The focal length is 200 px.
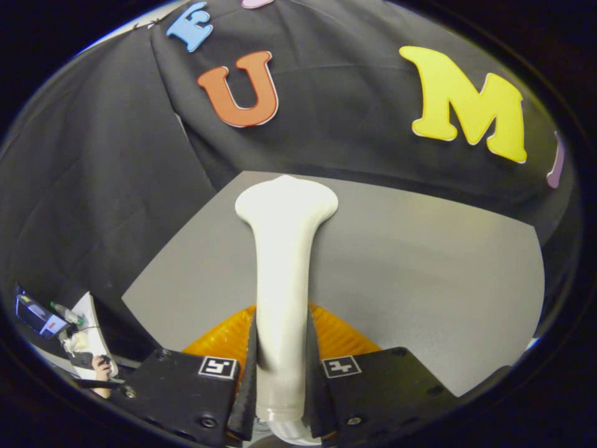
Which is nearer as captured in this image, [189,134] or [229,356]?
[229,356]

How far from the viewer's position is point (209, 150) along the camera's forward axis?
2.266 ft

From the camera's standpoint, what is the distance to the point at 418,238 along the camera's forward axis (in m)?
0.178

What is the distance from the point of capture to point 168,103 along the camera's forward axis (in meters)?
0.524

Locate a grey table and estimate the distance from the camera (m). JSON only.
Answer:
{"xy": [441, 279], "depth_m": 0.144}

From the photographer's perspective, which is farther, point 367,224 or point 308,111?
point 308,111

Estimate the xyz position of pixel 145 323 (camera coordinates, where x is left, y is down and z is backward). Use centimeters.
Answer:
(15.8, 12.1, -13.5)

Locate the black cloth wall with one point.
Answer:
[86, 186]

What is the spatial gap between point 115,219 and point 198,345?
2.927 feet

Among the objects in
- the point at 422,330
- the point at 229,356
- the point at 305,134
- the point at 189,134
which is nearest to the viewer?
the point at 229,356

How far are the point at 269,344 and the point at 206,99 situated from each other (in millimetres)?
776

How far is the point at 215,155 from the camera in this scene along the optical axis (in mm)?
696

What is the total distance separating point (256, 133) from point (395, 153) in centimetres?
43.2

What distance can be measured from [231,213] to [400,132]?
46.9 cm

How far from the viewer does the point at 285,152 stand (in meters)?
0.603

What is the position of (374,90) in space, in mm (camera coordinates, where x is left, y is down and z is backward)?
(-194, -373, -352)

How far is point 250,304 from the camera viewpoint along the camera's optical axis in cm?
15.3

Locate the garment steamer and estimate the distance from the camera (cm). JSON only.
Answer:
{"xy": [284, 261], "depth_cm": 13.6}

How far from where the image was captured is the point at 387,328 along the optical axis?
0.410ft

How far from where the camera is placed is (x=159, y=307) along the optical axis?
5.96 inches
